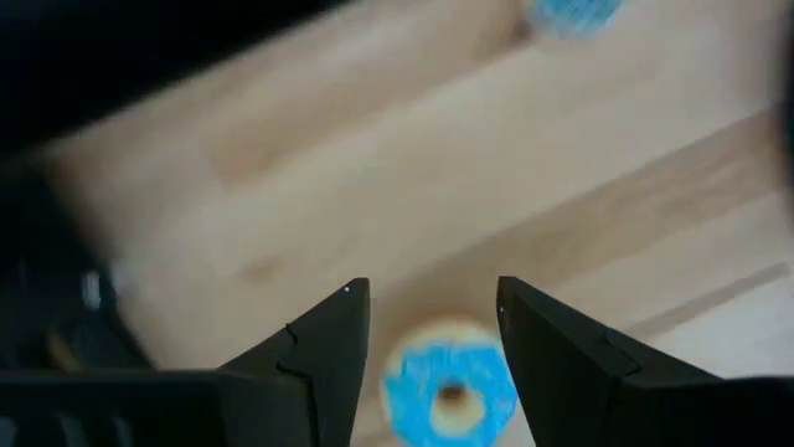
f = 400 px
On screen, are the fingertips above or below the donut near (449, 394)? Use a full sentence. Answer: In the image, the fingertips are above the donut near (449, 394).
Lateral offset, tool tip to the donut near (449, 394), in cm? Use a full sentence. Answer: Measured left/right from the fingertips, the donut near (449, 394) sits 2 cm to the right.
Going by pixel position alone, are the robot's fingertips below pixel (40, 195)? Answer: Yes.
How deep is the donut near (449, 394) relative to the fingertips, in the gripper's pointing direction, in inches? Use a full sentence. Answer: The forward distance from the fingertips along the gripper's pointing direction to the donut near (449, 394) is 4 in.
